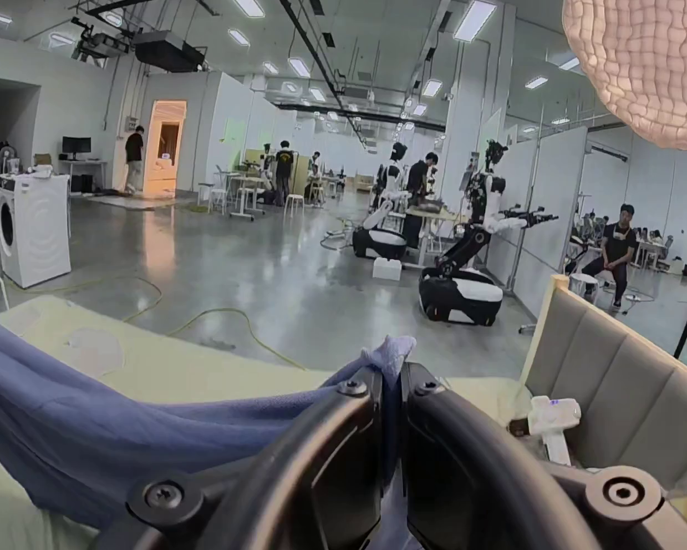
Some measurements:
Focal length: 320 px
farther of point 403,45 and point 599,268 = point 403,45
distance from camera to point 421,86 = 6.07m
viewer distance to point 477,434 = 0.06m
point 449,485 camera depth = 0.07m
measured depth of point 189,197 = 6.45m
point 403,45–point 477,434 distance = 7.92m
